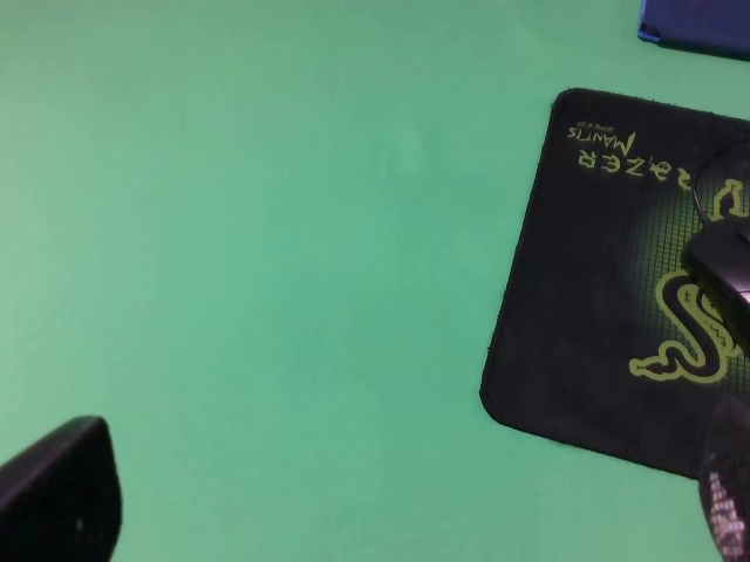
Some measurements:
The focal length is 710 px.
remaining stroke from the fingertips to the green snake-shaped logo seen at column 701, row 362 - 22.8 centimetres
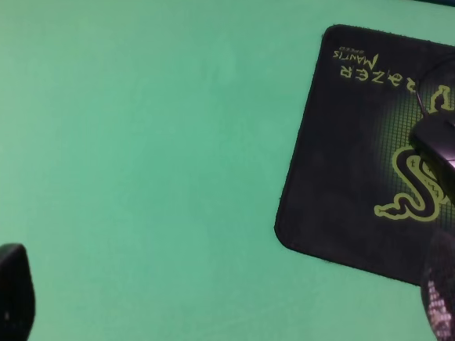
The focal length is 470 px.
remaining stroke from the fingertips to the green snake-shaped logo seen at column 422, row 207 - 22.8 centimetres
